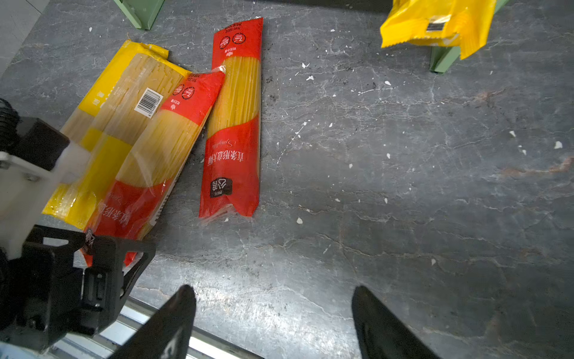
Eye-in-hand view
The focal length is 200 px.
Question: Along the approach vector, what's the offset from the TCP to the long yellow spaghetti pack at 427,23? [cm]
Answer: 10.8 cm

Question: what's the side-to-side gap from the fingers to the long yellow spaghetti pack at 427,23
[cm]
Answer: 10.4 cm right

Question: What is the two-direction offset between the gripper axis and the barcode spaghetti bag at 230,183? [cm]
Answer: 5.8 cm left, 2.5 cm down

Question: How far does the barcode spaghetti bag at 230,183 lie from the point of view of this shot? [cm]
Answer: 24.4 cm

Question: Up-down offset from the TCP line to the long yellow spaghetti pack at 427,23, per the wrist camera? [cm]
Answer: 11.6 cm up

